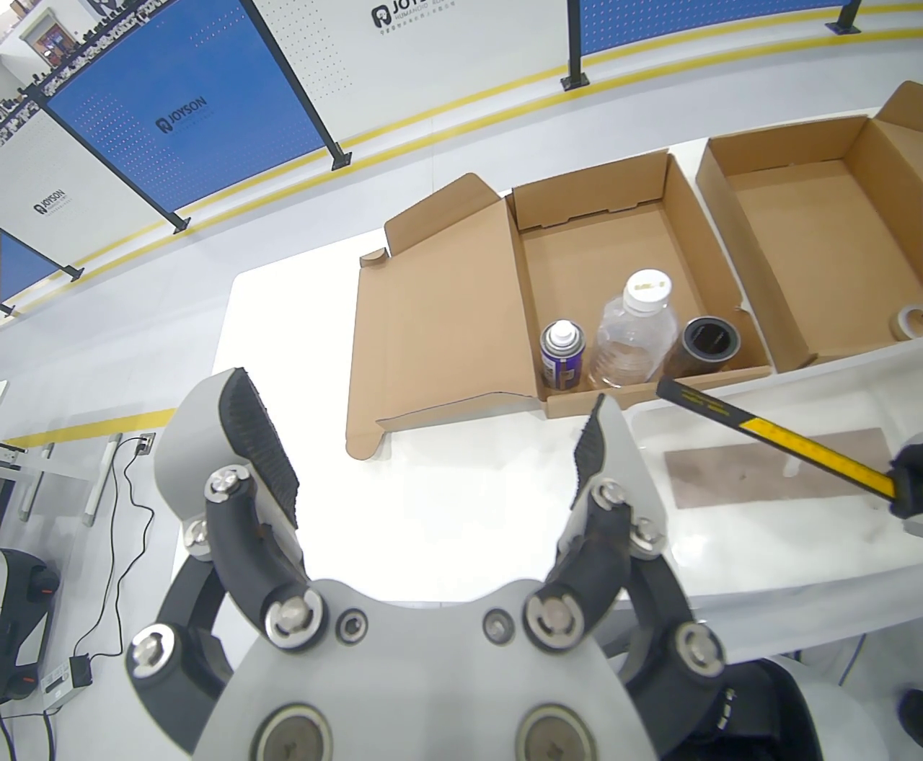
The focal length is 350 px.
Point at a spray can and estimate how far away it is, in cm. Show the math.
Location: (562, 354)
Edges: (541, 355), (583, 355)
Size in the image = 583 - 541 = 42 px
True size ≈ 4.2 cm
Distance from the camera = focal length * true size / size in the image = 350 * 4.2 / 42 = 35.0 cm
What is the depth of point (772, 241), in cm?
40.8
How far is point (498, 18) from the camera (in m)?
1.656
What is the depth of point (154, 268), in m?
2.443
